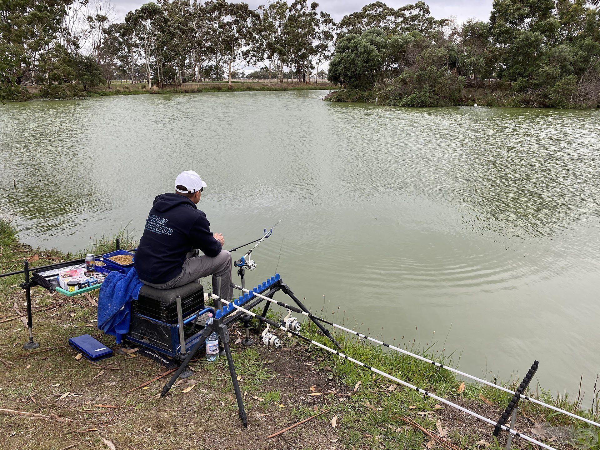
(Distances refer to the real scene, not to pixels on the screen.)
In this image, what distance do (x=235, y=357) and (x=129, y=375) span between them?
2.66 feet

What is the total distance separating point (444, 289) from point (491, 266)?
1.14 meters

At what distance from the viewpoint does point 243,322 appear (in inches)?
144

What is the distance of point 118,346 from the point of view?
332 centimetres

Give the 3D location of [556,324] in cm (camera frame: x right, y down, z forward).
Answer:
(299, 116, 447)

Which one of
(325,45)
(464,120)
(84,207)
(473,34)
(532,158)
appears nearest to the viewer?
(84,207)

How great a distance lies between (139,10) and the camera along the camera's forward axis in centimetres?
3931

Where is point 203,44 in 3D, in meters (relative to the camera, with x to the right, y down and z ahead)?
(-11.70, -21.89, 46.56)

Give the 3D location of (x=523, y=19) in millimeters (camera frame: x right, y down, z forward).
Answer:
(16798, -15481, 28875)

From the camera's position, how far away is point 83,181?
983 centimetres

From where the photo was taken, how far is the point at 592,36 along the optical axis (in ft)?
85.7

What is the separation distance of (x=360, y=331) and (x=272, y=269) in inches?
68.7

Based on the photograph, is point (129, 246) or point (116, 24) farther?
point (116, 24)

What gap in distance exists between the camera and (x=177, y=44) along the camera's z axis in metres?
43.0

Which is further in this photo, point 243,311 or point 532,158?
point 532,158

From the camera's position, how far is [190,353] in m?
2.66

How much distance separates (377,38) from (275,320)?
110 feet

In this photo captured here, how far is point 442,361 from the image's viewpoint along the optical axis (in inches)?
132

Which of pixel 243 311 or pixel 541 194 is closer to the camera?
pixel 243 311

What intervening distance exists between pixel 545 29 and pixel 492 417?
1277 inches

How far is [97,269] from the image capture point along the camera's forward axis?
11.3 ft

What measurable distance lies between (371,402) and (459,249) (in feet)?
13.8

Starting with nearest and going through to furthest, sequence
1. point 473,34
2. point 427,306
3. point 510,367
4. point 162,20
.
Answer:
1. point 510,367
2. point 427,306
3. point 473,34
4. point 162,20
